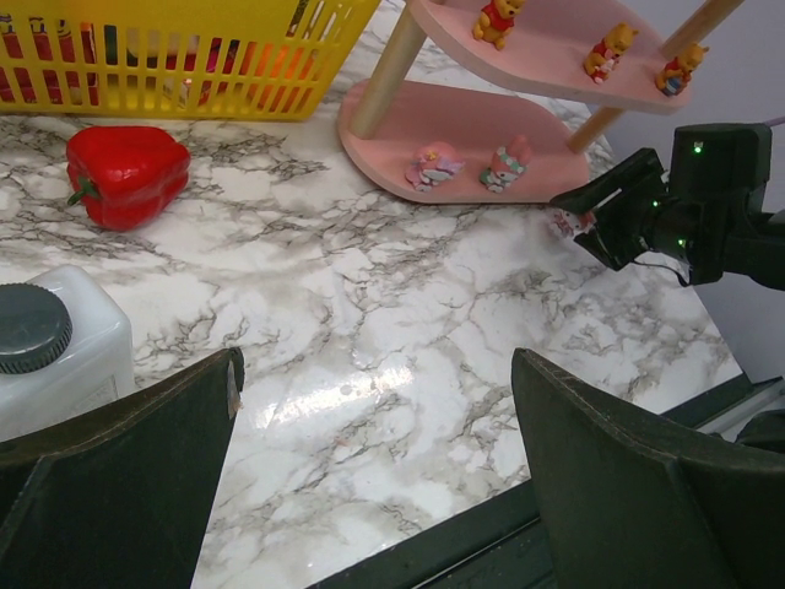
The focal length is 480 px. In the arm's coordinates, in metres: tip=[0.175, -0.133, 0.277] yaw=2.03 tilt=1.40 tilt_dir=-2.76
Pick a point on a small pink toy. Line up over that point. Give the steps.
Small pink toy: pixel (437, 162)
Spot straight below the gripper: (240, 483)
Gap right in the image ≈ 0.137 m
Gap up in the image ≈ 0.308 m
Image right, in the arm's axes = (cos(yaw), sin(yaw)) = (cos(2.03), sin(2.03)) = (-0.443, 0.896)
Image up, in the arm's axes = (-sin(yaw), cos(yaw)) = (-0.896, -0.443)
Move = gap right × image right + gap up × image up = 0.137 × (-0.443, 0.896) + 0.308 × (-0.896, -0.443) = (-0.337, -0.014) m
New position = tip + move = (0.175, -0.133) + (-0.337, -0.014) = (-0.162, -0.147) m
Distance to move = √((-0.337)² + (-0.014)²) = 0.337 m
Lined up before the move (within 0.02 m)? 0.337 ≥ 0.02, so no
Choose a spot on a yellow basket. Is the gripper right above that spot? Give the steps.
Yellow basket: pixel (118, 58)
Spot straight below the gripper: (240, 483)
Gap right in the image ≈ -0.155 m
Gap up in the image ≈ 0.300 m
Image right, in the arm's axes = (cos(yaw), sin(yaw)) = (cos(2.03), sin(2.03)) = (-0.443, 0.896)
Image up, in the arm's axes = (-sin(yaw), cos(yaw)) = (-0.896, -0.443)
Move = gap right × image right + gap up × image up = -0.155 × (-0.443, 0.896) + 0.300 × (-0.896, -0.443) = (-0.200, -0.272) m
New position = tip + move = (0.175, -0.133) + (-0.200, -0.272) = (-0.025, -0.405) m
Distance to move = √((-0.200)² + (-0.272)²) = 0.338 m
Lined up (within 0.02 m)? 0.338 ≥ 0.02, so no
